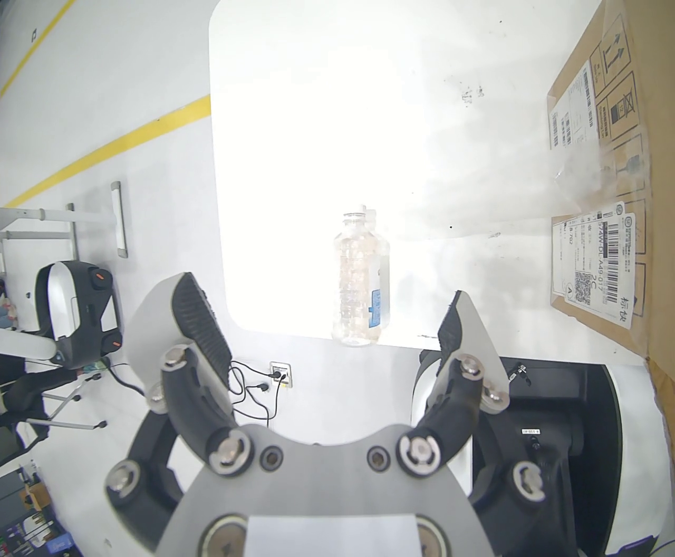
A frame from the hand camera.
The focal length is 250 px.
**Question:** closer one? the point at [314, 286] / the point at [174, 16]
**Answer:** The point at [314, 286]

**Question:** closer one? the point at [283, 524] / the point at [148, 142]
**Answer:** The point at [283, 524]

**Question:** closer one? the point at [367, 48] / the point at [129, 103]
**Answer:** The point at [367, 48]

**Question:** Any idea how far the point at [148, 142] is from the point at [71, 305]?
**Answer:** 1053 mm

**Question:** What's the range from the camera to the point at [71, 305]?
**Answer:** 1399 mm

